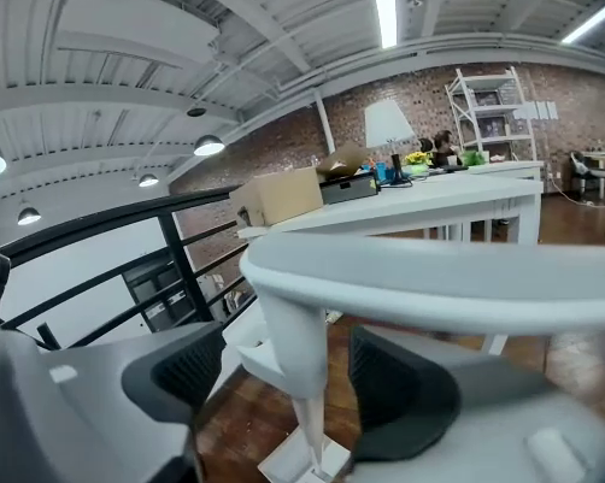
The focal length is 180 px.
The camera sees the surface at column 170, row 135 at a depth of 10.8 ft.
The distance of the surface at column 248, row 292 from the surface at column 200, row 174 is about 12.3 ft.
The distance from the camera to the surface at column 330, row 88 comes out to 8.7 ft.
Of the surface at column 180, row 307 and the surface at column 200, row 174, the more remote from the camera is the surface at column 180, row 307.
